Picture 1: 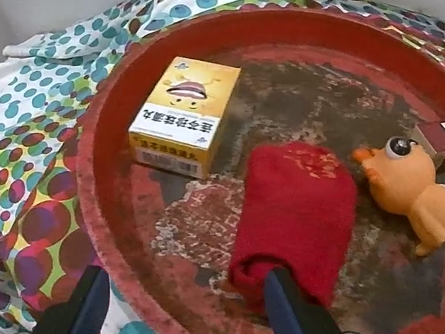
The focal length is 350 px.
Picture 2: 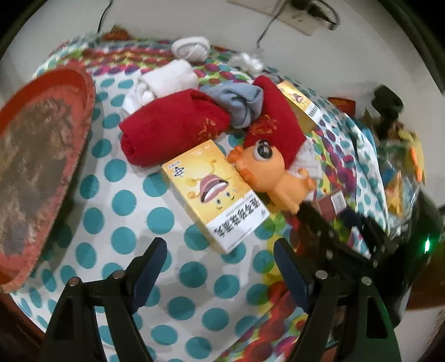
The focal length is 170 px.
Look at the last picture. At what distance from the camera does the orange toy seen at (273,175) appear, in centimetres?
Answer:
13.7 cm.
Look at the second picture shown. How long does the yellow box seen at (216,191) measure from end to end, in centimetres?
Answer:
8.2 cm end to end.
